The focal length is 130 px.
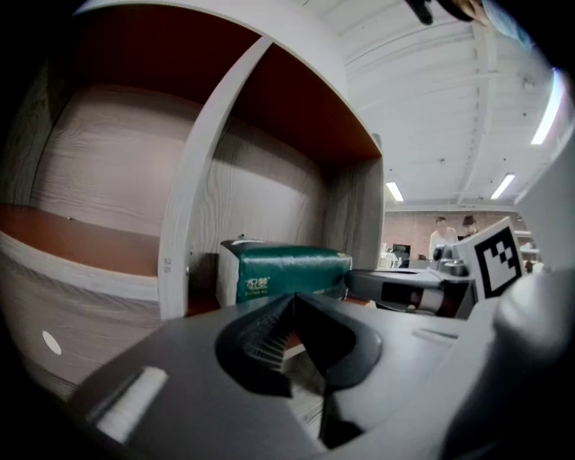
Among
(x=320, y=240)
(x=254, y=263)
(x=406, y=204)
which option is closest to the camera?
(x=254, y=263)

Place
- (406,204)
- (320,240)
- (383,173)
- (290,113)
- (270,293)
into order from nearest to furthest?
1. (270,293)
2. (290,113)
3. (383,173)
4. (320,240)
5. (406,204)

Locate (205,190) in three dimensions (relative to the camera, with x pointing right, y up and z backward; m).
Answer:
(-0.114, 0.049, -0.163)

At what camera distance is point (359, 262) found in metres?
0.219

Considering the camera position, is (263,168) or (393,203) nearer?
(263,168)

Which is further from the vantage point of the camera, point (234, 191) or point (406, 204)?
point (406, 204)

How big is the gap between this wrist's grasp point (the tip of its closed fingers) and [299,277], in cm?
1.9

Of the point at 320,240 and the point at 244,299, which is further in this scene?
the point at 320,240

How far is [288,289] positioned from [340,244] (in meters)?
0.172

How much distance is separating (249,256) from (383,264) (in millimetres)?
2385

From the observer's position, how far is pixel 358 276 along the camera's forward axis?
139 millimetres

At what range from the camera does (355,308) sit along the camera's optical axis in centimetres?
7.4

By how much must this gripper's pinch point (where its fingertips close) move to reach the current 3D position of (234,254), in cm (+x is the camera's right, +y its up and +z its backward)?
(-5.6, 3.0, -0.2)

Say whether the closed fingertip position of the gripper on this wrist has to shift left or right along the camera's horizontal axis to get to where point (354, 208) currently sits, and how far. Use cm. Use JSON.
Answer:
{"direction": "right", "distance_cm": 11.8}

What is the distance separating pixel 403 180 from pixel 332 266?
382.9 cm

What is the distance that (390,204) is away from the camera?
3922 millimetres

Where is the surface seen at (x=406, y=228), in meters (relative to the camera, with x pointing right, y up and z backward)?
(3.699, -0.043, -3.505)

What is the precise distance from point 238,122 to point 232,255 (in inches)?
8.32

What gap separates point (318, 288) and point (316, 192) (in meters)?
0.213

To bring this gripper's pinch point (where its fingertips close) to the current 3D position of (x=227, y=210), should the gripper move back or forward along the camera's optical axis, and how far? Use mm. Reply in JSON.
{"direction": "forward", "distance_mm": 73}

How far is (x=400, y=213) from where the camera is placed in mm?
3717

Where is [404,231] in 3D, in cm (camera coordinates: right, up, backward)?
(364.6, -12.9, -353.4)

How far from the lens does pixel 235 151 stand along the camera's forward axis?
0.184 meters

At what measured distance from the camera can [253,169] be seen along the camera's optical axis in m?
0.204

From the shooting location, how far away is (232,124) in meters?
0.176

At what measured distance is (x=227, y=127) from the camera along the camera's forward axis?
172 mm

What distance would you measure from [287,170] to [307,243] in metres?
0.151
